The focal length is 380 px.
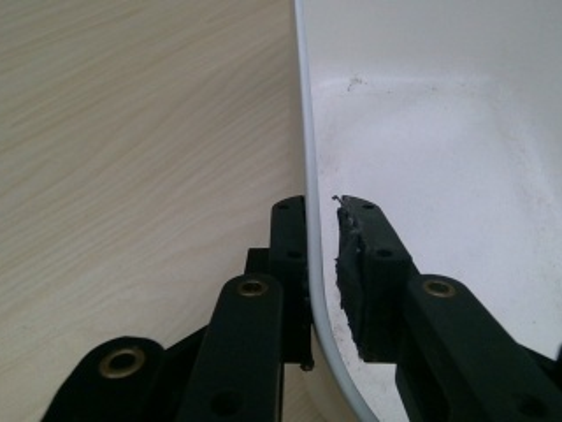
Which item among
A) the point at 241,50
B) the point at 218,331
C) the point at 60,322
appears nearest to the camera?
the point at 218,331

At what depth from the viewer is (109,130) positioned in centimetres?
27.9

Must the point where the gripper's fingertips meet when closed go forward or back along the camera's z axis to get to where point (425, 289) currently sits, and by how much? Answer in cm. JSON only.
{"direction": "back", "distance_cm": 4.0}

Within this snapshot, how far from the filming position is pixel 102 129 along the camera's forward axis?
280 millimetres

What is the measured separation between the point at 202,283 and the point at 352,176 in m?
0.11

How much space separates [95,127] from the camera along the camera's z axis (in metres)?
0.28

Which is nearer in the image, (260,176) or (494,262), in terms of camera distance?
(494,262)

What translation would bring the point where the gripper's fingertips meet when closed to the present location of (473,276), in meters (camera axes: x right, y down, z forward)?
(0.098, 0.030, 0.103)

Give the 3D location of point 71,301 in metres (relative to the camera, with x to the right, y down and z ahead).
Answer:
(-0.118, 0.051, 0.217)

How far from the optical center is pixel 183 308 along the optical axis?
213mm

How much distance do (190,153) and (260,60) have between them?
10.6 centimetres

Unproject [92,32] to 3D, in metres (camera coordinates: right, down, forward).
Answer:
(-0.165, -0.156, 0.336)

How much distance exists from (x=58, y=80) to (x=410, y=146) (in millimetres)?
277

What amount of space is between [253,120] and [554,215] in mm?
209

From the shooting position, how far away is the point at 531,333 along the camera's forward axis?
200 mm

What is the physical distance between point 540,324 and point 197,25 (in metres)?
0.34

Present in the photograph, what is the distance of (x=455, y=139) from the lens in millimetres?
261

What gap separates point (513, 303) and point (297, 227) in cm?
17.9

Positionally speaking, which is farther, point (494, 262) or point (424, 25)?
point (424, 25)

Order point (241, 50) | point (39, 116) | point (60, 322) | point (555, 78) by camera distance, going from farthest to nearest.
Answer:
point (241, 50) > point (39, 116) > point (555, 78) > point (60, 322)

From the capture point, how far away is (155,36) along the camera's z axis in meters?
0.33

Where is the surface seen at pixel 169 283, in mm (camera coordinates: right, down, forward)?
(-64, 42, 220)

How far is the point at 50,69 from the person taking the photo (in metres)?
0.31

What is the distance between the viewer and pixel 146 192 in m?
0.25

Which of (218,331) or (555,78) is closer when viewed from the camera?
(218,331)

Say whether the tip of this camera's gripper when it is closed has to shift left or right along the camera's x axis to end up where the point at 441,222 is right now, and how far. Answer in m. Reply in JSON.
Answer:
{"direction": "right", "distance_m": 0.086}

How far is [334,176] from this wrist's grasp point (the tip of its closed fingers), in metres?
0.14
